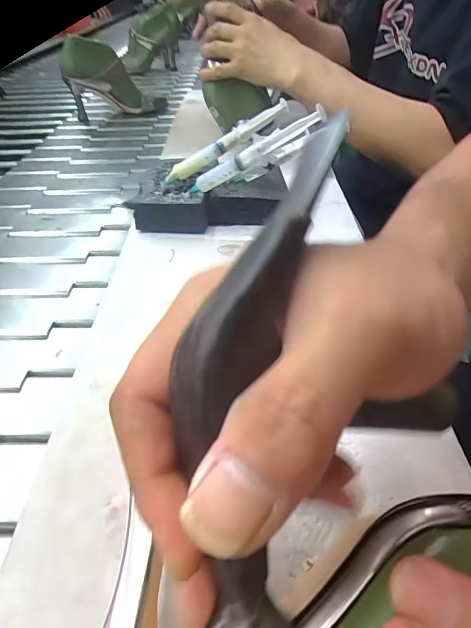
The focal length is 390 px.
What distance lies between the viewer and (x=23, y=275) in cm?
46.1

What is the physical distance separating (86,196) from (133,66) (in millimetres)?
1054

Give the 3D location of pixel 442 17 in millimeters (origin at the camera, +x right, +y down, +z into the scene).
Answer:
(307, -440, 573)

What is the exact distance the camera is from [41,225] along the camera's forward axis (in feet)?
1.796

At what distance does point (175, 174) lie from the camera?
0.439m

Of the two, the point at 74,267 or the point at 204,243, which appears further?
the point at 74,267

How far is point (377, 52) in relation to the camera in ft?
2.337

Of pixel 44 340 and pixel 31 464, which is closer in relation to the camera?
pixel 31 464

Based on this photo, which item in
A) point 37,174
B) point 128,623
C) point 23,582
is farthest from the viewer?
point 37,174

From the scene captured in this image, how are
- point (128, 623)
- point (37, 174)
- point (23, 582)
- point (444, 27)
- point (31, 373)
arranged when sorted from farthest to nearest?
point (37, 174) → point (444, 27) → point (31, 373) → point (23, 582) → point (128, 623)

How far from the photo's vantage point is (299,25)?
0.638 m

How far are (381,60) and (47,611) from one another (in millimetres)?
884

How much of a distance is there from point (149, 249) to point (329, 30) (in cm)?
64.1

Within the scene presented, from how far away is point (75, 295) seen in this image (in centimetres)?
42.7

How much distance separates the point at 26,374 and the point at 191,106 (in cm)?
69.5

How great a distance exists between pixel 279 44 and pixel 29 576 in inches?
24.23

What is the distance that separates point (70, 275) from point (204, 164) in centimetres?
20.3

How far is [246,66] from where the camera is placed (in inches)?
22.04

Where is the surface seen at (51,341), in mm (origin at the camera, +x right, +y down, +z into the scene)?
(-178, 27, 376)

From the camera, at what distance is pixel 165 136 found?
2.701 ft

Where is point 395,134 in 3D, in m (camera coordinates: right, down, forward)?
(0.216, -0.241, 0.521)

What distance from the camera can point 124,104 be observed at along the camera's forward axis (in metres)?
0.947
